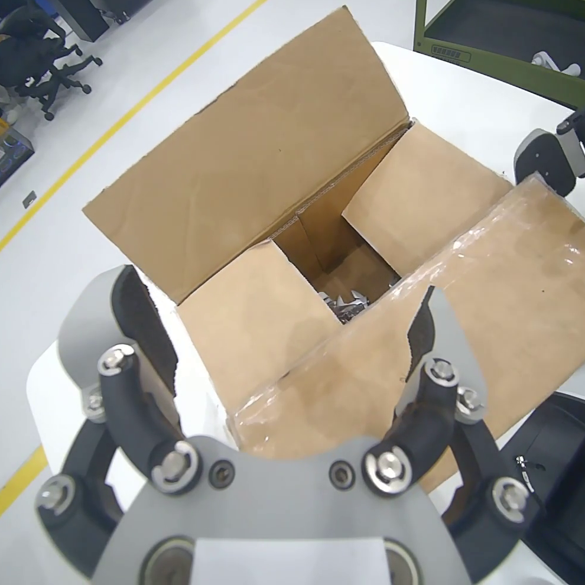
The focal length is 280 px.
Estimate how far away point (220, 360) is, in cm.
25.1
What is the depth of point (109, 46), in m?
2.384
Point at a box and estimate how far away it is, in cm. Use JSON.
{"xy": [304, 182], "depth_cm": 28.2}
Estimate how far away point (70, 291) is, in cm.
142.7
